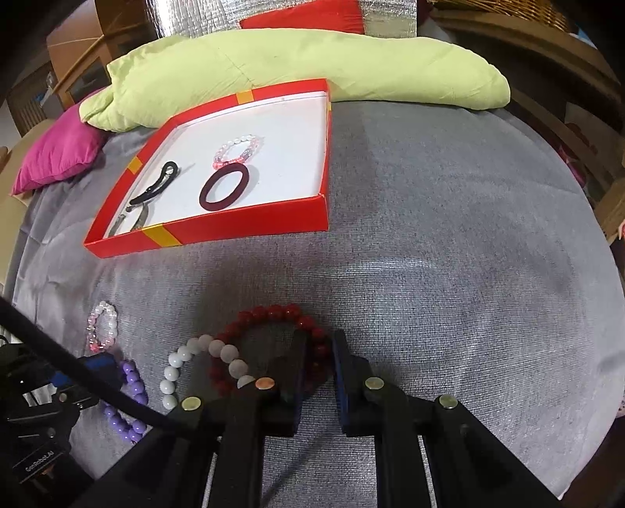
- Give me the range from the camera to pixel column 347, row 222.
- 6.4 in
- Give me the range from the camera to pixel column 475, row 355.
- 4.2 in
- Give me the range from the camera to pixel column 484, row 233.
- 5.8 in
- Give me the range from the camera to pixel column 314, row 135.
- 8.4 in
